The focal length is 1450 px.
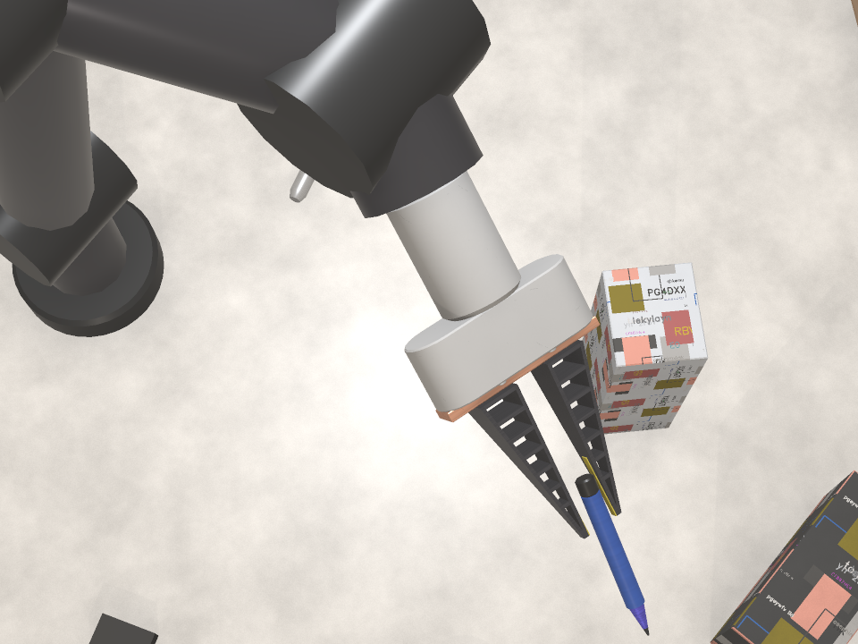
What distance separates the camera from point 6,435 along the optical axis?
1201mm

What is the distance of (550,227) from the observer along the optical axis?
1.258 metres

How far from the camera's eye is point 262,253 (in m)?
1.252

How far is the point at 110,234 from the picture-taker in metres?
1.156

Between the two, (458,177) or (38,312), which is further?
(38,312)

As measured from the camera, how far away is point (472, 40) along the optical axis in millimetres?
739

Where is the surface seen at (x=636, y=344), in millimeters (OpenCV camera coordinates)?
(146, 16, 1022)

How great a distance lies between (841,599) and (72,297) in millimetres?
651

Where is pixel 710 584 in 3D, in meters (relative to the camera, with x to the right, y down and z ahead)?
(0.223, 0.208, 1.156)

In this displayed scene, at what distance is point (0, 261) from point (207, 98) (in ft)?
0.758

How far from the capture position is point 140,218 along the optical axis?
122.6cm

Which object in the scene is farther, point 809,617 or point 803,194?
point 803,194

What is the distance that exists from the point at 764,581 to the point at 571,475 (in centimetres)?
18.1

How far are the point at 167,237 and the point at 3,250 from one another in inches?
7.15

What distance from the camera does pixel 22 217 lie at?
1028 millimetres

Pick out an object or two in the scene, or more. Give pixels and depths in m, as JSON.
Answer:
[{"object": "plug", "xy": [300, 187], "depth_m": 1.256}]

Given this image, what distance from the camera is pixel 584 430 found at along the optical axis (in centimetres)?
81.8

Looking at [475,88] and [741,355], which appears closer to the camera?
[741,355]
